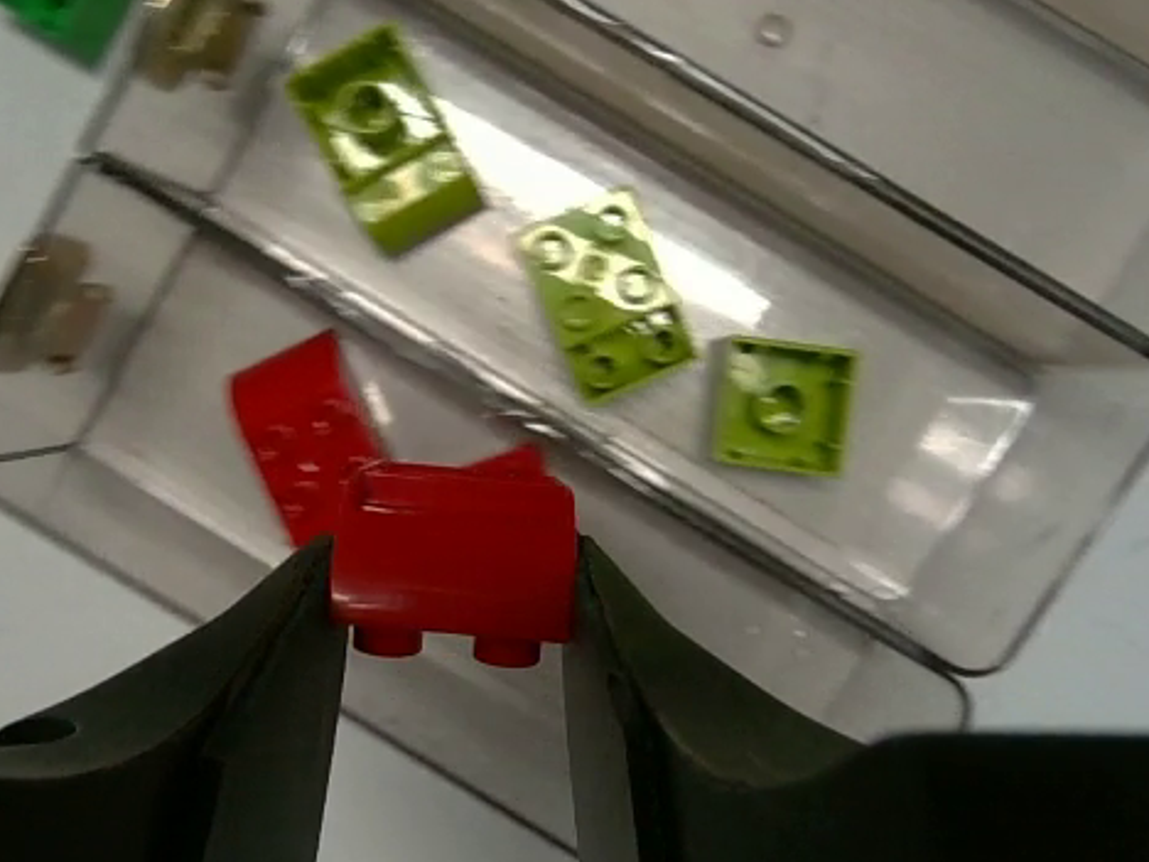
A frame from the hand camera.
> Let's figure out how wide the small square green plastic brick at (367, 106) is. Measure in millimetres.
Roughly 31 mm
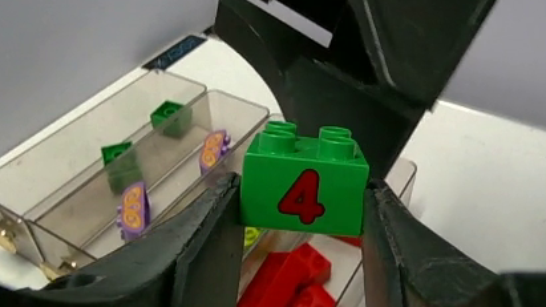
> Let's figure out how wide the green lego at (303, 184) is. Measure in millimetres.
Roughly 31 mm
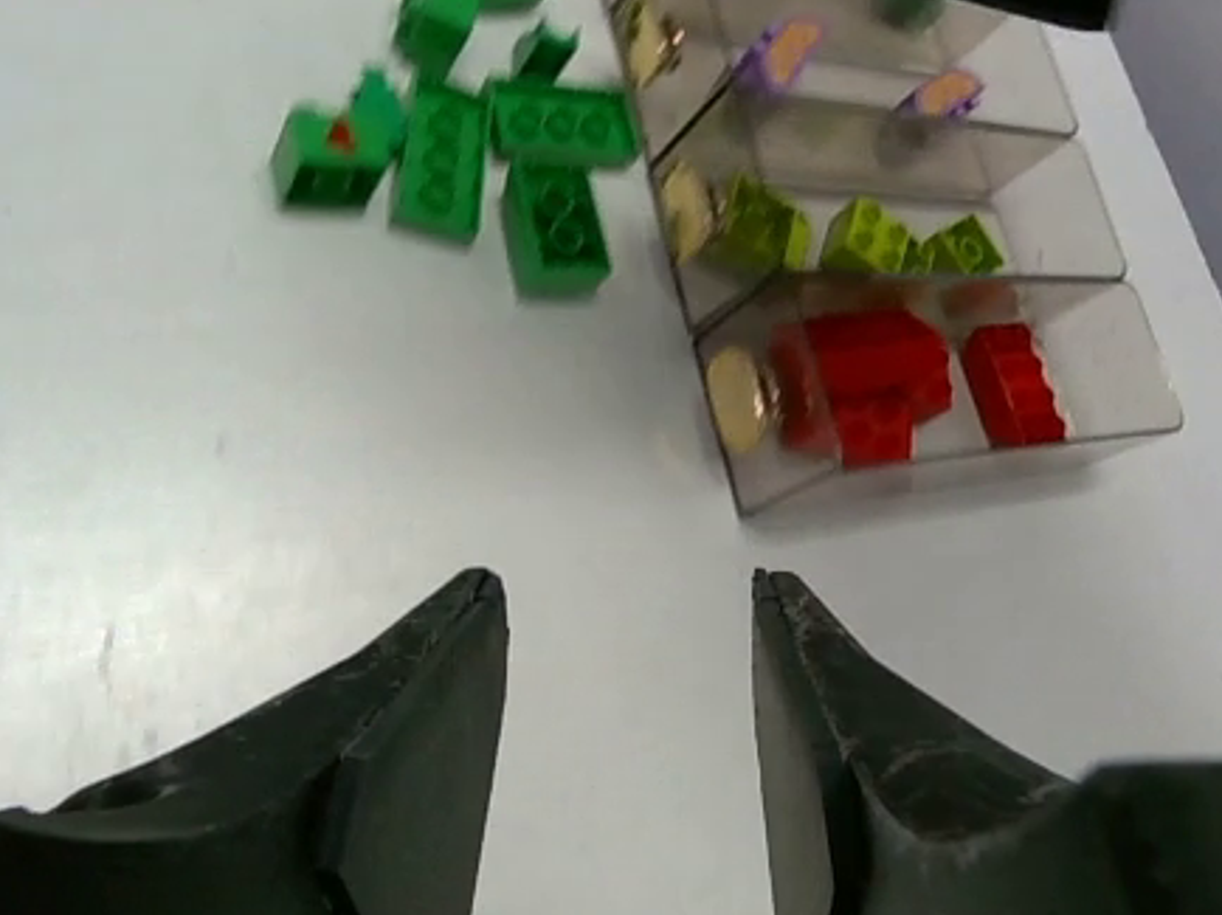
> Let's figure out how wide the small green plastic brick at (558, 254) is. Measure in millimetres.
Roughly 38 mm
